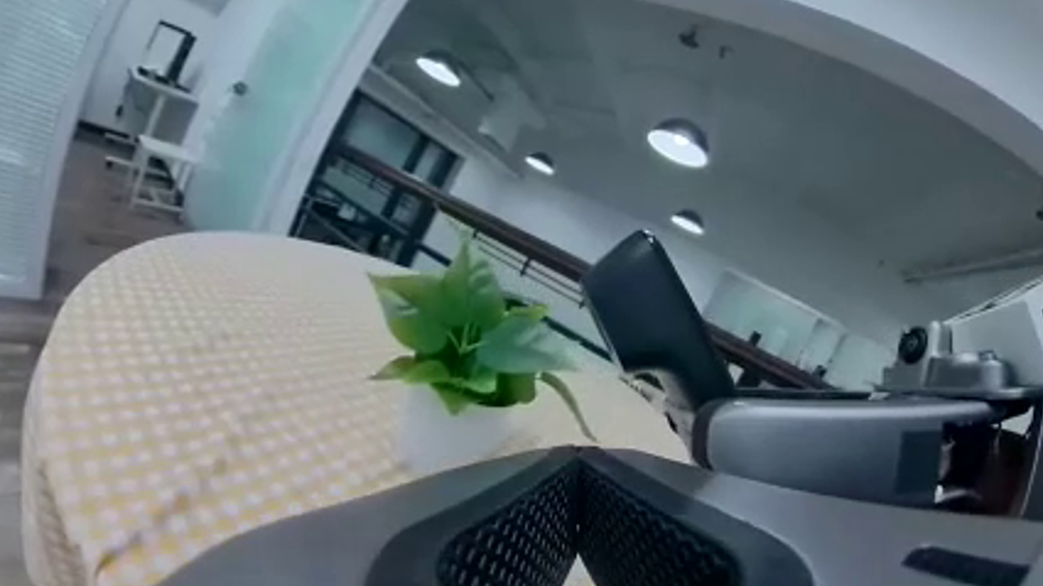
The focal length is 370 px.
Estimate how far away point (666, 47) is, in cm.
341.4
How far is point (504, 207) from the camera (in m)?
6.328
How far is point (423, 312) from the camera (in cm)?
28.2
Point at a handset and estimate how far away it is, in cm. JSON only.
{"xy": [651, 322], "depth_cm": 12.1}
